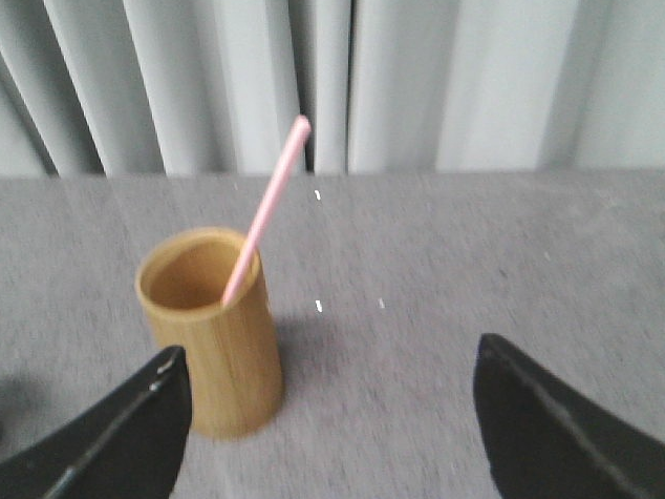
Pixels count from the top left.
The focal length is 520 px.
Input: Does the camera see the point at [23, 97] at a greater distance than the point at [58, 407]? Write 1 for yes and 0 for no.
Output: 1
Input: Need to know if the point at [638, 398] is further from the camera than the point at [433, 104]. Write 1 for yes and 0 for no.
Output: 0
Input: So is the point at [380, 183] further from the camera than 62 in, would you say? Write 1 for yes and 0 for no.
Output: 0
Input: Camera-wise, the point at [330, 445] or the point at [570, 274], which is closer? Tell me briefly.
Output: It looks like the point at [330, 445] is nearer.
